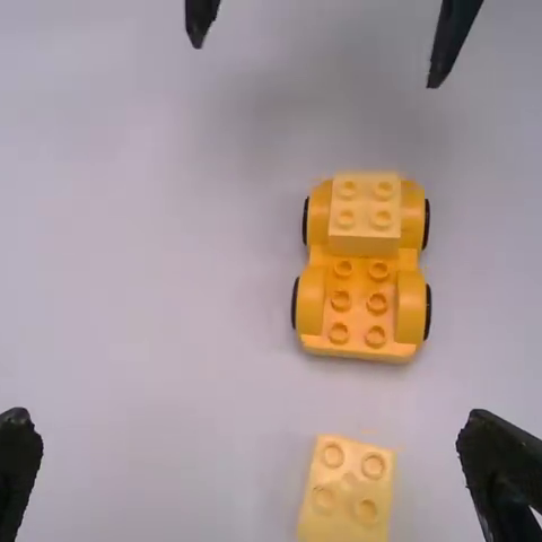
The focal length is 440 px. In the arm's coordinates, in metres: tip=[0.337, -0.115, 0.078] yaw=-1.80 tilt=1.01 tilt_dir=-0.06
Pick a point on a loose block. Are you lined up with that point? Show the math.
Loose block: pixel (348, 490)
Where the gripper would land if lowered vertically: (309, 478)
Offset right in the picture ≈ 0.014 m
Offset up in the picture ≈ -0.005 m
Picture right, in the arm's axes = (cos(yaw), sin(yaw)) = (cos(-1.80), sin(-1.80)) = (-0.227, -0.974)
Picture up, in the arm's axes = (-sin(yaw), cos(yaw)) = (0.974, -0.227)
Move = offset right × picture right + offset up × picture up = 0.014 × (-0.227, -0.974) + (-0.005) × (0.974, -0.227) = (-0.008, -0.013) m
Goal = tip + move = (0.337, -0.115) + (-0.008, -0.013) = (0.329, -0.128) m
Distance to move = √((-0.008)² + (-0.013)²) = 0.015 m
Lined up (within 0.02 m)? 0.015 < 0.02, so yes
